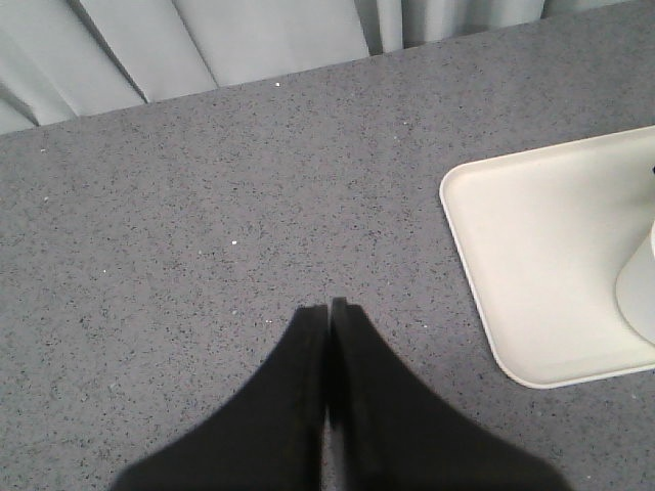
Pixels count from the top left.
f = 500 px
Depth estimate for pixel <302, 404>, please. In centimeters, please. roughly 7.6 centimeters
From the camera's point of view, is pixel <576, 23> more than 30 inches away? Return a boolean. false
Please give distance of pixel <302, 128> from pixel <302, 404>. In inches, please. roughly 20.3 inches
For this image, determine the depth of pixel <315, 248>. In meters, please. roughly 0.487 meters
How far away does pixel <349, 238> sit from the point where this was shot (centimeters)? roughly 48.8 centimeters
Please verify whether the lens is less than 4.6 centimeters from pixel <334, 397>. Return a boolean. false
